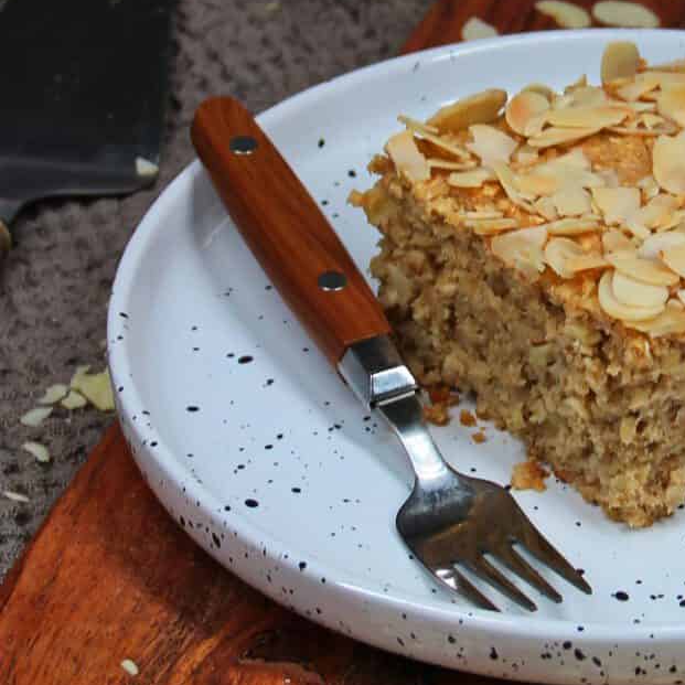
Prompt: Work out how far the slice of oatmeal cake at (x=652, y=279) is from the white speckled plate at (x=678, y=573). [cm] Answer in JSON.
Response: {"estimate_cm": 5.5}

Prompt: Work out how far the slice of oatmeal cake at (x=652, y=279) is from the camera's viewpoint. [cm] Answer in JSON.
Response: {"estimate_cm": 65.2}

